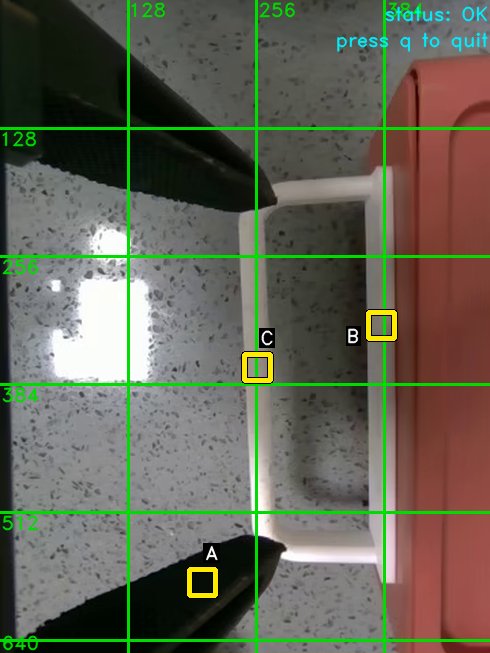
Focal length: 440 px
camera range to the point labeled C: 17 cm.
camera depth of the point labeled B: 15 cm.
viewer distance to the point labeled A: 9 cm.
